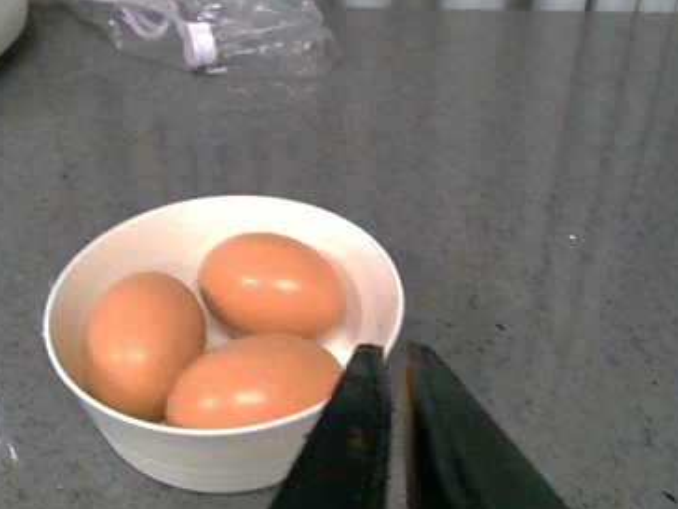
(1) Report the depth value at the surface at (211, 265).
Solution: 28 cm
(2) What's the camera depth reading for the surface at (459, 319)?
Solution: 31 cm
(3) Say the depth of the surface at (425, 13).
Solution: 63 cm
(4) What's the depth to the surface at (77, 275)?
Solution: 26 cm
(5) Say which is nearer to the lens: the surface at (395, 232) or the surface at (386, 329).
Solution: The surface at (386, 329)
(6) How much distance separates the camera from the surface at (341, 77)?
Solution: 51 cm
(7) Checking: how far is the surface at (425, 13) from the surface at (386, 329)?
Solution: 45 cm
